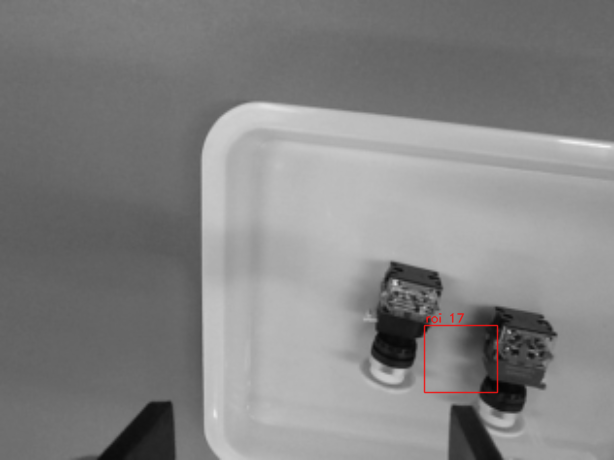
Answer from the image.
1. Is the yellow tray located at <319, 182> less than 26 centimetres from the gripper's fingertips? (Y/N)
Y
